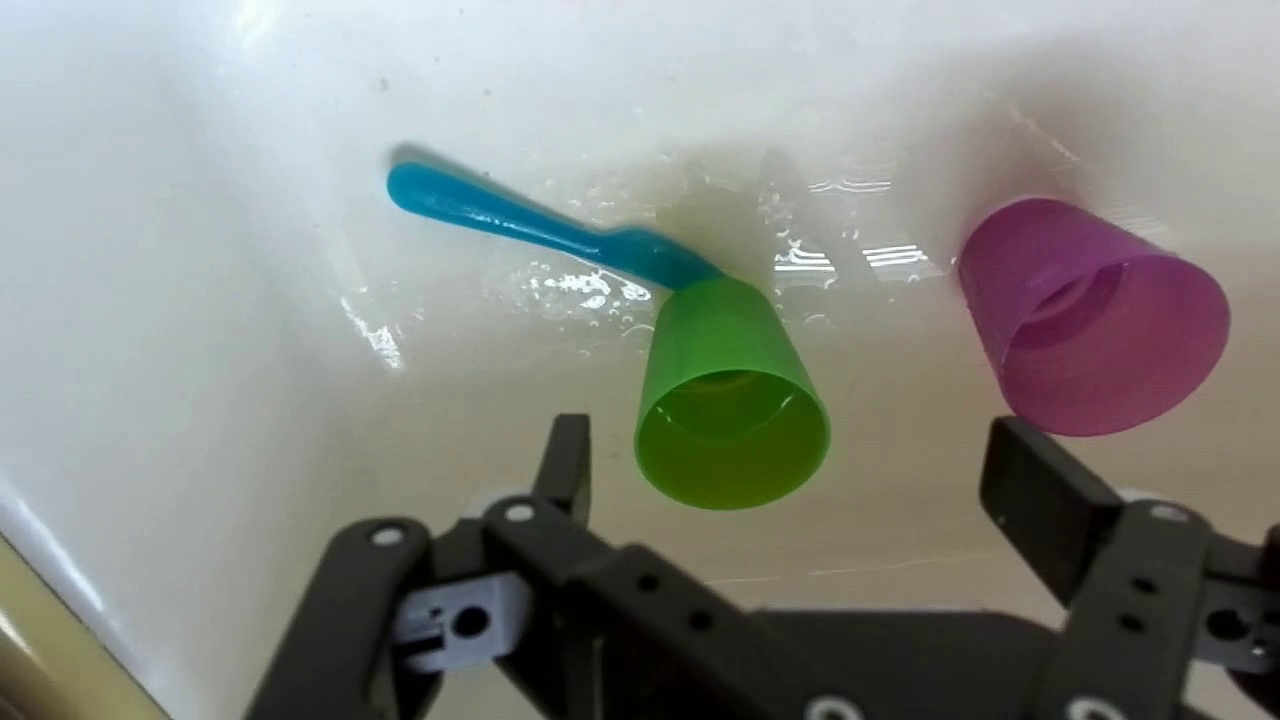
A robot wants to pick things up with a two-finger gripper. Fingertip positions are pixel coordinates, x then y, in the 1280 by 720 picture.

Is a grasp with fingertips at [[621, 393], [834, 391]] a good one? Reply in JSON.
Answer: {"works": true}

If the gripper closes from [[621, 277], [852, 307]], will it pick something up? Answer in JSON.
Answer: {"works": false, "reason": "slips"}

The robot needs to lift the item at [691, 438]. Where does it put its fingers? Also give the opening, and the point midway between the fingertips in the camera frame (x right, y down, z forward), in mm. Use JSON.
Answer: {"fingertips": [[620, 412], [834, 386]], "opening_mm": 90, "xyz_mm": [34, 15, 309]}

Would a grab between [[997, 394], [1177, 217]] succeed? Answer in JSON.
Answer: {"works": true}

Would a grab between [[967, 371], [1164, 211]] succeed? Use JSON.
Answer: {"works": true}

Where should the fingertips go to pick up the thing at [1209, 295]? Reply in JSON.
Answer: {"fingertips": [[975, 384], [1187, 229]]}

